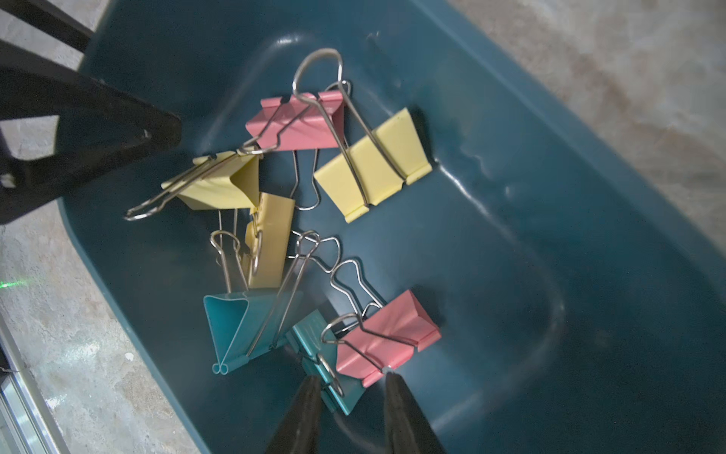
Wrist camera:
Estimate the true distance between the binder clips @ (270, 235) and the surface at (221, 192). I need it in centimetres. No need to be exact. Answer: Around 4 cm
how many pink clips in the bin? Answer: Two
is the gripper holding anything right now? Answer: No, it doesn't appear to be holding anything.
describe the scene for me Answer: A dark teal plastic bin sits on a mottled grey surface with a loose pile of coloured binder clips inside. The clips are yellow, pink and teal with silver wire handles. Dark gripper parts reach in from the left and bottom edges.
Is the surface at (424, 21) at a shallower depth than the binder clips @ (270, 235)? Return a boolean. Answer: True
